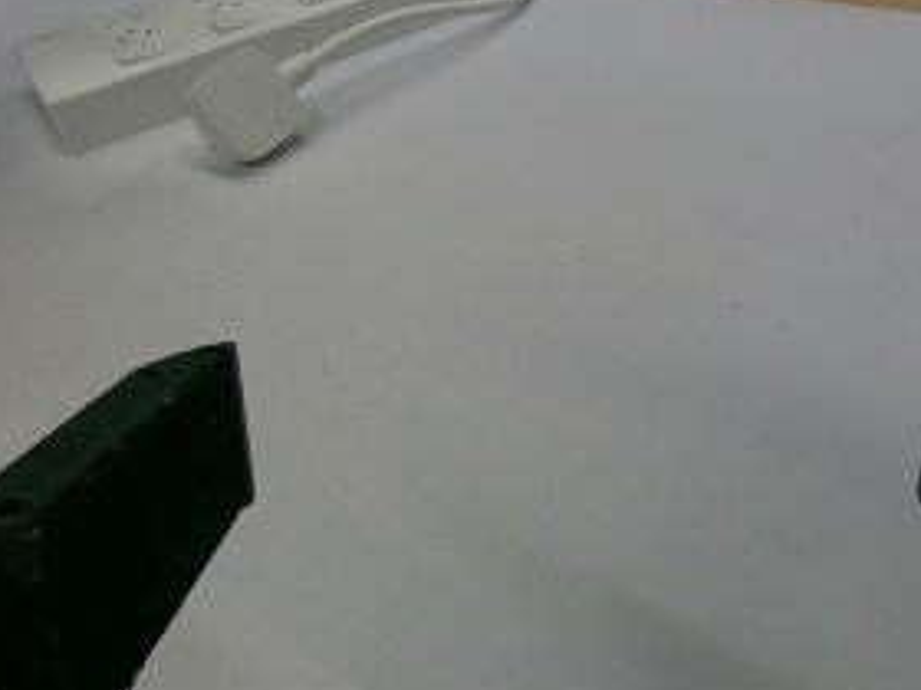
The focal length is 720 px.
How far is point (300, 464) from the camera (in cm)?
17.7
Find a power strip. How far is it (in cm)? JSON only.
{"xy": [116, 67], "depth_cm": 30.5}
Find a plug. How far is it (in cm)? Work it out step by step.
Position in the image: (245, 103)
Endpoints: (205, 133), (284, 80)
Apparent size = sqrt((284 - 205)^2 + (133 - 80)^2) = 95 px
Real size ≈ 3.7 cm
Distance from the camera = focal length * real size / apparent size = 720 * 3.7 / 95 = 28.0 cm
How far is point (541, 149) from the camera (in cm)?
27.4
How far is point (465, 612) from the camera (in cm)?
14.7
